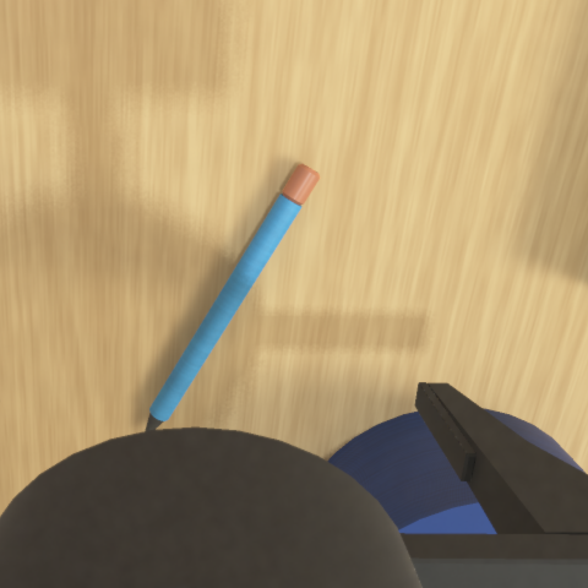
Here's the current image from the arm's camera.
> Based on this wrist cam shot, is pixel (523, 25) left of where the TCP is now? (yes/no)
no
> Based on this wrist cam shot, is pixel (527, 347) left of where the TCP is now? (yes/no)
no
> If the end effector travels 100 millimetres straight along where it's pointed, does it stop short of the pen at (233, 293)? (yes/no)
no
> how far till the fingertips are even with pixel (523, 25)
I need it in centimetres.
approx. 4.9 centimetres
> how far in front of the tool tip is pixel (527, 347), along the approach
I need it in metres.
approx. 0.047 metres
